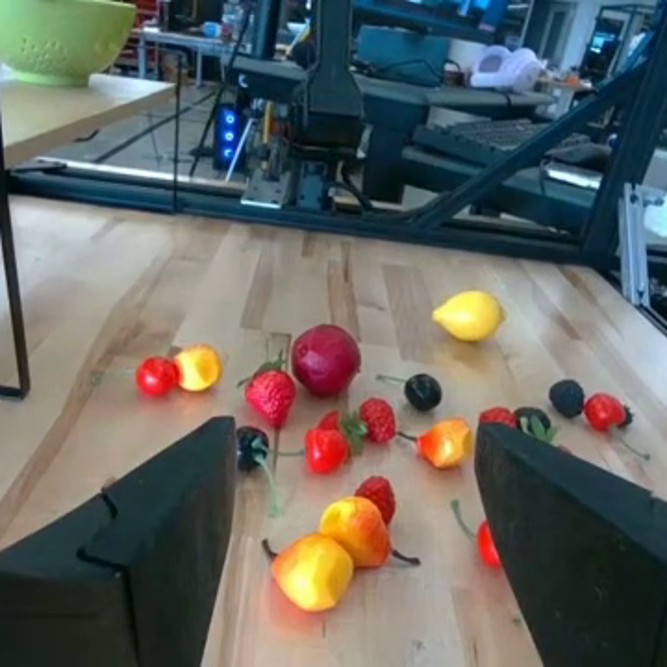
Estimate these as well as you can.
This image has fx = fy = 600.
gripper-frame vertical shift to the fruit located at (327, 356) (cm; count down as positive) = 9
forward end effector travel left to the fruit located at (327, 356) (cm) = 28
